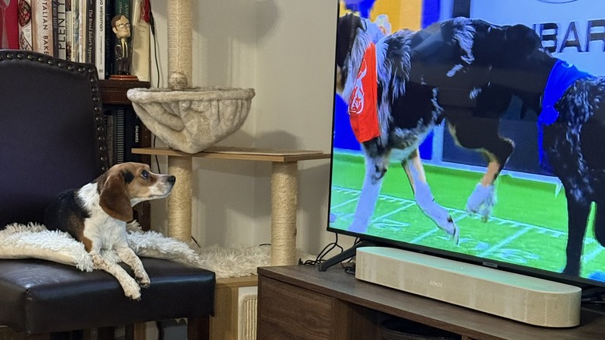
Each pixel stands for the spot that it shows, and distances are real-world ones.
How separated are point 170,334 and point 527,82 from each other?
178cm

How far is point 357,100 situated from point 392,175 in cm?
27

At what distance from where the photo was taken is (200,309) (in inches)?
88.4

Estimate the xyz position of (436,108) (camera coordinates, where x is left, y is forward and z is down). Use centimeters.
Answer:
(-37, 214, -17)

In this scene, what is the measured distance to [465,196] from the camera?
6.72 ft

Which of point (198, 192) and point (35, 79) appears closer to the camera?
point (35, 79)

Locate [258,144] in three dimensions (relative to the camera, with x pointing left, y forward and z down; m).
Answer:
(0.19, 3.36, -0.11)

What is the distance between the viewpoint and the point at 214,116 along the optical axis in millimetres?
2568

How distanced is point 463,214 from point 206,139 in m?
0.97

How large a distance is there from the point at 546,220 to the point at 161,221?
1746 millimetres

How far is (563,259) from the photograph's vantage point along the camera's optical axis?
184cm

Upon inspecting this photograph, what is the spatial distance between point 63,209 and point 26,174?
0.93 feet

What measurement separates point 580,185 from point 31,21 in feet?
6.43

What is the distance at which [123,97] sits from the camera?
2830 millimetres

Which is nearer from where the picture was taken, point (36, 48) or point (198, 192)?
point (36, 48)

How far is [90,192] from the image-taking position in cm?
228

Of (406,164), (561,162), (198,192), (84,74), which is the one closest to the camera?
(561,162)

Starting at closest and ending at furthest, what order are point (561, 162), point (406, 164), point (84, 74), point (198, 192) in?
point (561, 162) < point (406, 164) < point (84, 74) < point (198, 192)

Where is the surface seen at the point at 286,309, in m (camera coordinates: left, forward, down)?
(0.05, 2.28, 0.41)

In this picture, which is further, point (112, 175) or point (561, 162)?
point (112, 175)

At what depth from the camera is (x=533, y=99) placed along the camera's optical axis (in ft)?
6.21

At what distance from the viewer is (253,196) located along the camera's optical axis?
344cm

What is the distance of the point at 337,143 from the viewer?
2439mm
